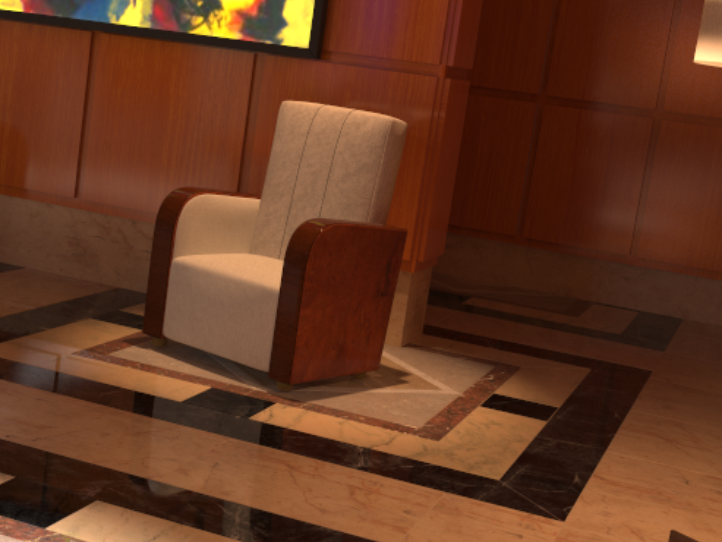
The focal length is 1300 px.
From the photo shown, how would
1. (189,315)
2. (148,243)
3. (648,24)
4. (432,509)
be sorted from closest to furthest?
1. (432,509)
2. (189,315)
3. (148,243)
4. (648,24)

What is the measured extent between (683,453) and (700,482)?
0.32 meters

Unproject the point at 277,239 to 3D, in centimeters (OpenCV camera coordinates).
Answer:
(-32, -12, 491)

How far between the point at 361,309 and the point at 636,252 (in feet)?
9.96

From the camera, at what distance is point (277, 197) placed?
4935 millimetres

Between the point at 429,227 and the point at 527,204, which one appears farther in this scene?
the point at 527,204

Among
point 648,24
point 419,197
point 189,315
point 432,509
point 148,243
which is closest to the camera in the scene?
point 432,509

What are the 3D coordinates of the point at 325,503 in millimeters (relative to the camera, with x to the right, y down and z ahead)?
(-93, 607, 3406)

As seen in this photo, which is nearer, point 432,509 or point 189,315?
point 432,509

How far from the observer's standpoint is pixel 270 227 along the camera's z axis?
16.2 feet

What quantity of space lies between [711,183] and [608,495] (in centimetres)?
359

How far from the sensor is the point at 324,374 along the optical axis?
4535mm

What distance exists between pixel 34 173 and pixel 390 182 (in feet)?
6.40

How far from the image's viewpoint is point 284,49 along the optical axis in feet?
17.5

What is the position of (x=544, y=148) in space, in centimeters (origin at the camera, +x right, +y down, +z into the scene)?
(101, -68, 733)

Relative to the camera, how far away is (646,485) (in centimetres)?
402

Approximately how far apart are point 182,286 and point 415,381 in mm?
943

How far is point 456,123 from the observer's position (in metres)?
5.47

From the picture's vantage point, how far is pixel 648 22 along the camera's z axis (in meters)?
7.08

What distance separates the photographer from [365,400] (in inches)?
177

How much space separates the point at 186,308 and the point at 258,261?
31cm

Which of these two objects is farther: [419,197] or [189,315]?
[419,197]

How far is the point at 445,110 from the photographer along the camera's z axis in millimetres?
5274
